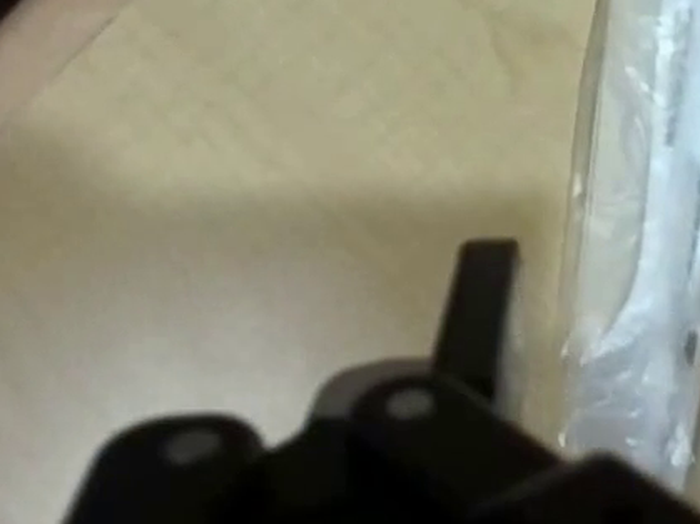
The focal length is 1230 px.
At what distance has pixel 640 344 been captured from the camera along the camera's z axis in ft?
1.086

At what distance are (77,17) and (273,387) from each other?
0.117 meters

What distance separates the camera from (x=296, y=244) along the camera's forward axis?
1.171ft

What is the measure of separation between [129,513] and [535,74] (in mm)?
240

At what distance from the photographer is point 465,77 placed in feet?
1.087

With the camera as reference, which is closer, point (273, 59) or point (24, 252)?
point (273, 59)

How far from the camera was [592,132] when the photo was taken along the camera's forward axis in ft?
1.070

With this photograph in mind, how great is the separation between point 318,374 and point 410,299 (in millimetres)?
36

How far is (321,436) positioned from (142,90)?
0.817 feet

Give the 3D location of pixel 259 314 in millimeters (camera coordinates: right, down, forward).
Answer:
(-24, 15, 366)

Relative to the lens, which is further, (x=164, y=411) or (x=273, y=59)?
(x=164, y=411)

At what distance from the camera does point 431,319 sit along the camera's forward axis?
0.352 m

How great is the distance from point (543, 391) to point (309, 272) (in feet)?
0.243

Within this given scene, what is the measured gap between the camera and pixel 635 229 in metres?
0.329

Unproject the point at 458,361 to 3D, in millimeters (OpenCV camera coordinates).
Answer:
(11, 10, 128)

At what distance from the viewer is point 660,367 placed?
330 millimetres

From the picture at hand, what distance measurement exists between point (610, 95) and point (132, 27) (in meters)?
0.132

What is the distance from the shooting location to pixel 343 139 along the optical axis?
0.345 meters

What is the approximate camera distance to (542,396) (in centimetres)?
35.0

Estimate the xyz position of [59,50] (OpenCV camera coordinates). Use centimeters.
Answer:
(-7.8, -5.9, 36.0)

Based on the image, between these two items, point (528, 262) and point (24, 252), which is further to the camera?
point (24, 252)
